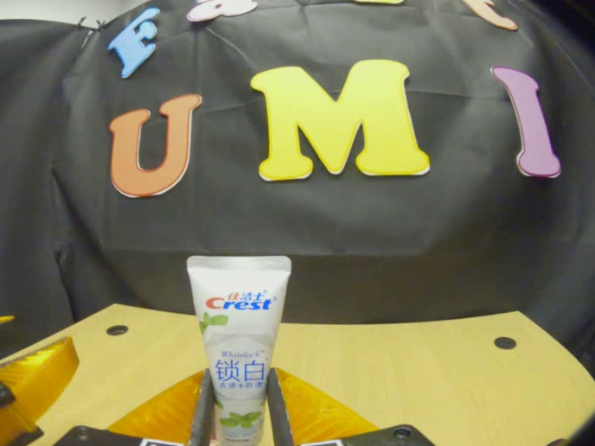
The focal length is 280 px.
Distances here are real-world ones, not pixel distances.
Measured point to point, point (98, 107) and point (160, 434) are 40 in apart.
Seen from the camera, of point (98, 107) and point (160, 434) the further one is point (98, 107).
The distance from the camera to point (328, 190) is 23 in.
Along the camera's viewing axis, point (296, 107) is 23 in out.
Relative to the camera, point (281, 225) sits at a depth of 23 in.
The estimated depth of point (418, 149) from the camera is 21 in.
